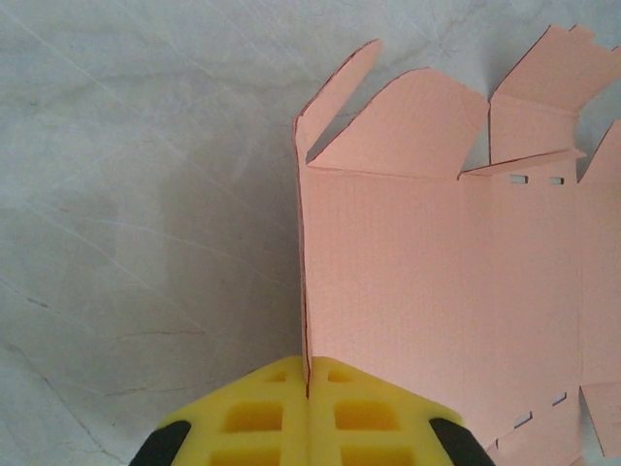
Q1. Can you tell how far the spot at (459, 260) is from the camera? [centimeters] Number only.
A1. 18.1

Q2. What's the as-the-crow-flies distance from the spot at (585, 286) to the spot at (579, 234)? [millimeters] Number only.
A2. 36

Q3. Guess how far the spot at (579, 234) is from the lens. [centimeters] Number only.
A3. 25.1

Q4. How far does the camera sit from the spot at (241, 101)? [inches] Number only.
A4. 5.2

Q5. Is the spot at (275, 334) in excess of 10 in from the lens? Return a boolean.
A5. False

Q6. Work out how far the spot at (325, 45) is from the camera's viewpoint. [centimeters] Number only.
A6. 15.0

